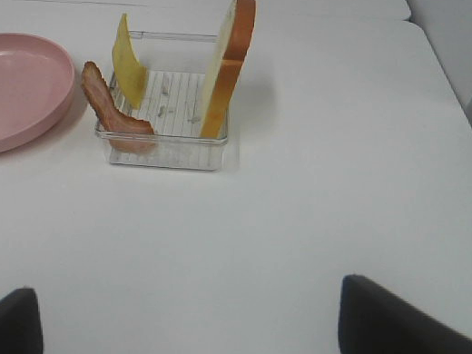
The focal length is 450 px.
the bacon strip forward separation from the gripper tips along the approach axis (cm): 35.5
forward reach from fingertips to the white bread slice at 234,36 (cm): 33.9
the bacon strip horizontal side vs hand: left
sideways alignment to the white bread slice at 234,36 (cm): right 5.4
